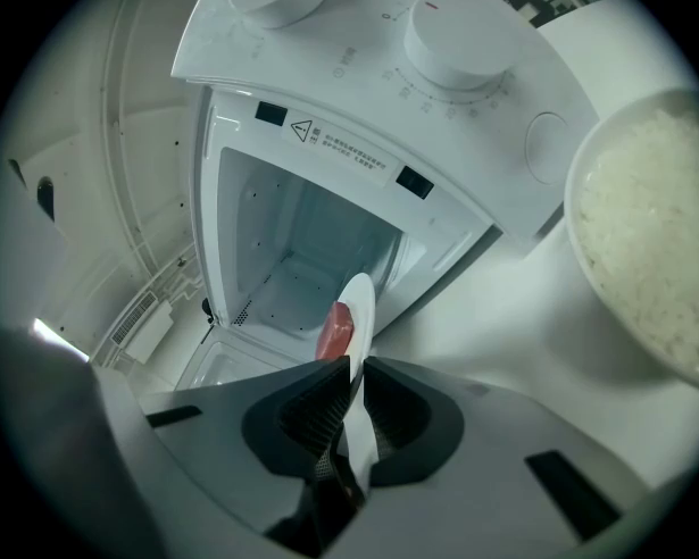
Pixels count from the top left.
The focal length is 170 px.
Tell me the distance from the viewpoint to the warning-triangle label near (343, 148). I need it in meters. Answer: Approx. 0.09 meters
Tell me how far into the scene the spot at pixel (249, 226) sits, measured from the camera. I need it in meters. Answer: Approx. 0.23 meters
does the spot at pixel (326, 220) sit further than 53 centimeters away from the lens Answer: Nope
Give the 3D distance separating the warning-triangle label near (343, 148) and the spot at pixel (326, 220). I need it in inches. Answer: Approx. 12 inches
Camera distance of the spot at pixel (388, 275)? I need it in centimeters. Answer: Approx. 16 centimeters
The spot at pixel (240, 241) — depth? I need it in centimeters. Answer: Approx. 21 centimeters
